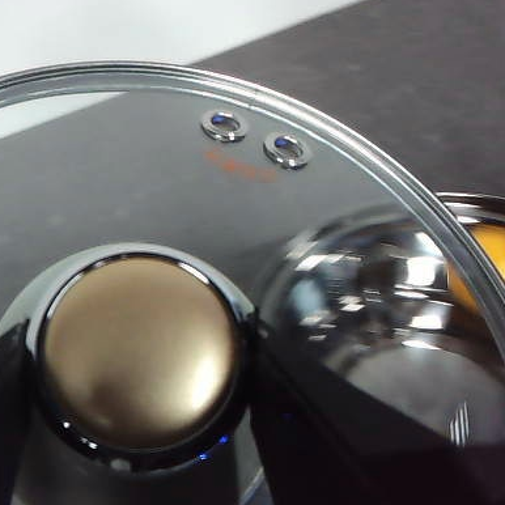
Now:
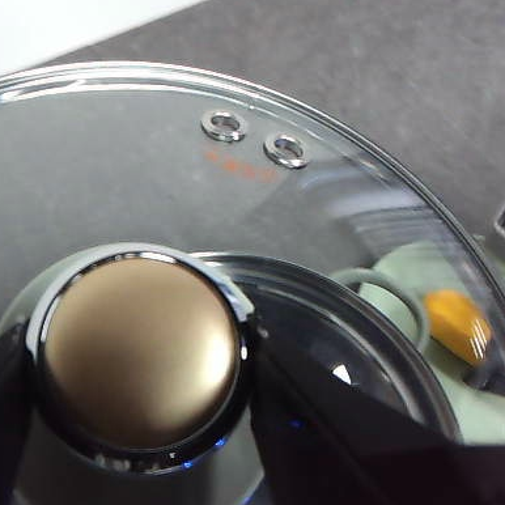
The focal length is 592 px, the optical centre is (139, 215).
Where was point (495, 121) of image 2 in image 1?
out of view
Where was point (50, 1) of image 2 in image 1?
out of view
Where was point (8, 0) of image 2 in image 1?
out of view
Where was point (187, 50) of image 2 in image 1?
[425, 16]
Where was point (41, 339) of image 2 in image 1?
moved
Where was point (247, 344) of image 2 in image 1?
on the gripper
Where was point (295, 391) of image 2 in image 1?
on the gripper
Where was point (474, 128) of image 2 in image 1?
out of view
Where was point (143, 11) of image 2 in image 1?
out of view
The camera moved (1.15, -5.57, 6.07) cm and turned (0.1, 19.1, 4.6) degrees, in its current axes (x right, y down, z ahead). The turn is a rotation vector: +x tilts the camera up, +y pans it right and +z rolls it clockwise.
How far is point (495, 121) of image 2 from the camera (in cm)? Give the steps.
Match in image 1: out of view, so can't triangulate
Depth: about 65.0 cm
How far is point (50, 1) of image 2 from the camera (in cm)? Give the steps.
Match in image 1: out of view, so can't triangulate
Depth: about 71.1 cm
